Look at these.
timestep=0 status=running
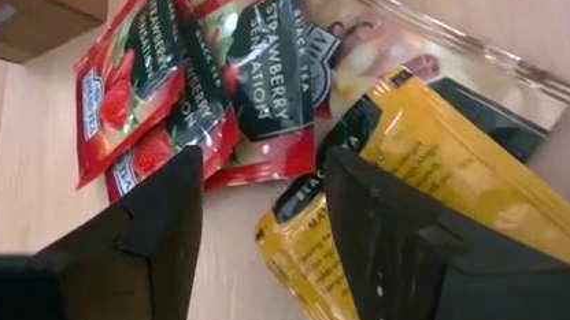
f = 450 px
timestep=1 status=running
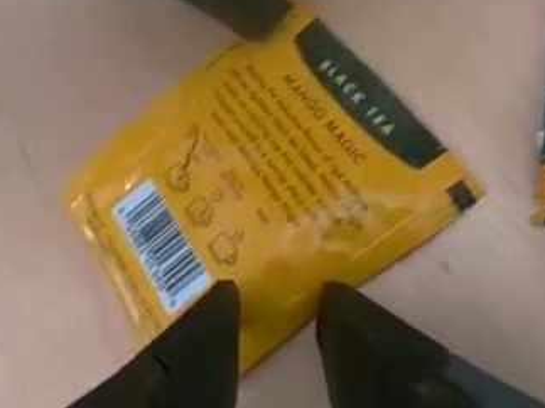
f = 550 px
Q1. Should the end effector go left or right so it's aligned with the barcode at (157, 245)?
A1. left

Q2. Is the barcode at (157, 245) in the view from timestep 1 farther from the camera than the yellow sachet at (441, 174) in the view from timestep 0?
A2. yep

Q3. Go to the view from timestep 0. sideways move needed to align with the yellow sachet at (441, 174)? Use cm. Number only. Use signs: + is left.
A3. -4

